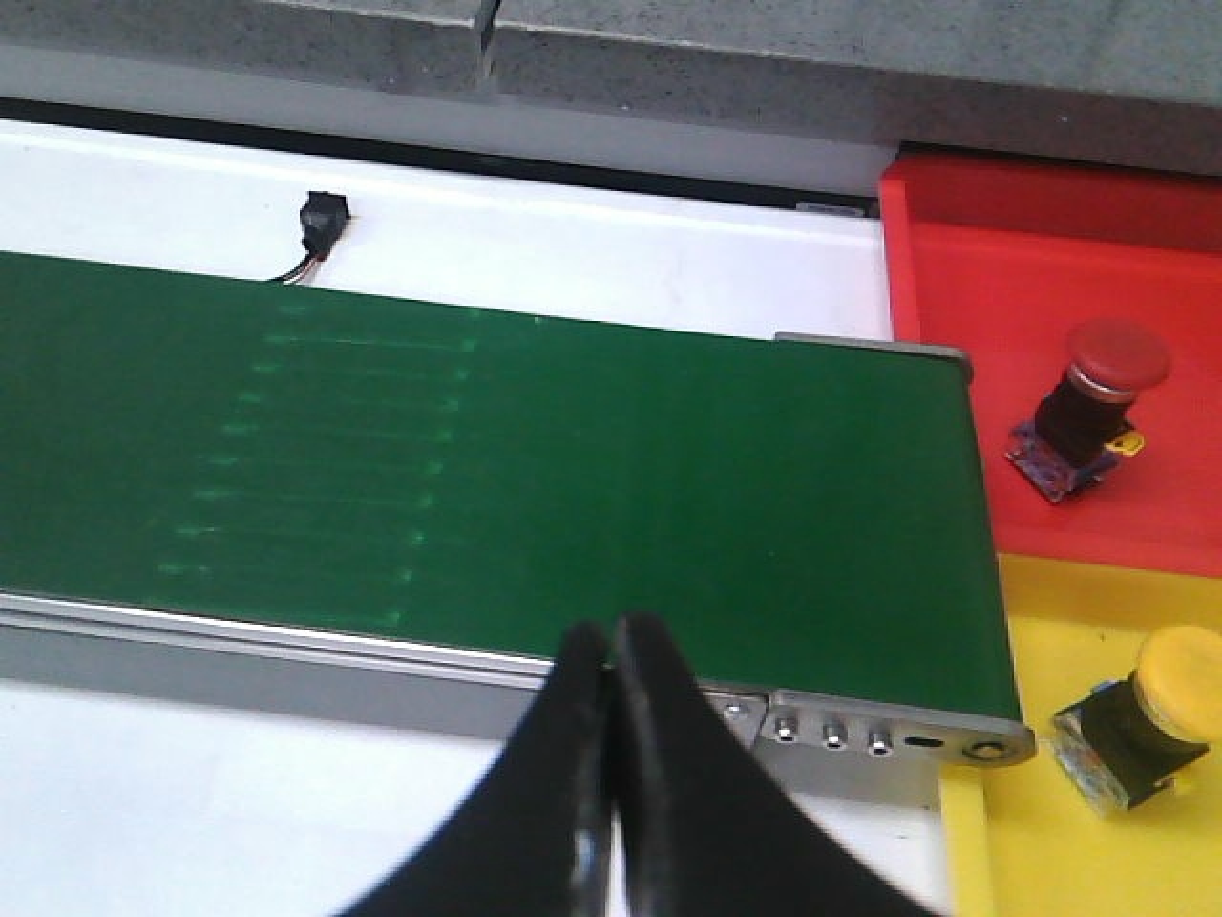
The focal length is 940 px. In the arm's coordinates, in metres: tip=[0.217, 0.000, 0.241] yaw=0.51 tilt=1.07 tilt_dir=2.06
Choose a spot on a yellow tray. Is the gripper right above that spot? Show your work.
Yellow tray: pixel (1033, 854)
Where the gripper would land: below the image
Error right in the image: about 0.148 m
Error up in the image: about 0.050 m
Image right, in the arm's axes = (cos(yaw), sin(yaw)) = (cos(0.51), sin(0.51)) = (0.873, 0.488)
Image up, in the arm's axes = (-sin(yaw), cos(yaw)) = (-0.488, 0.873)
Move = error right * image right + error up * image up = 0.148 * (0.873, 0.488) + 0.050 * (-0.488, 0.873) = (0.105, 0.116) m
Target = tip + move = (0.217, 0.000) + (0.105, 0.116) = (0.322, 0.116) m
Length of the move = sqrt(0.105^2 + 0.116^2) = 0.156 m
Lined up (within 0.02 m)? 0.156 >= 0.02, so no
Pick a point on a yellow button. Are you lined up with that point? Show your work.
Yellow button: pixel (1180, 658)
Where the gripper would land: below the image
Error right in the image: about 0.178 m
Error up in the image: about 0.086 m
Image right, in the arm's axes = (cos(yaw), sin(yaw)) = (cos(0.51), sin(0.51)) = (0.873, 0.488)
Image up, in the arm's axes = (-sin(yaw), cos(yaw)) = (-0.488, 0.873)
Move = error right * image right + error up * image up = 0.178 * (0.873, 0.488) + 0.086 * (-0.488, 0.873) = (0.113, 0.162) m
Target = tip + move = (0.217, 0.000) + (0.113, 0.162) = (0.330, 0.162) m
Length of the move = sqrt(0.113^2 + 0.162^2) = 0.198 m
Lined up (within 0.02 m)? 0.198 >= 0.02, so no
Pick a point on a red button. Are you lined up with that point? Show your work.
Red button: pixel (1117, 354)
Where the gripper would land: below the image
Error right in the image: about 0.199 m
Error up in the image: about 0.211 m
Image right, in the arm's axes = (cos(yaw), sin(yaw)) = (cos(0.51), sin(0.51)) = (0.873, 0.488)
Image up, in the arm's axes = (-sin(yaw), cos(yaw)) = (-0.488, 0.873)
Move = error right * image right + error up * image up = 0.199 * (0.873, 0.488) + 0.211 * (-0.488, 0.873) = (0.071, 0.281) m
Target = tip + move = (0.217, 0.000) + (0.071, 0.281) = (0.288, 0.281) m
Length of the move = sqrt(0.071^2 + 0.281^2) = 0.290 m
Lined up (within 0.02 m)? 0.290 >= 0.02, so no
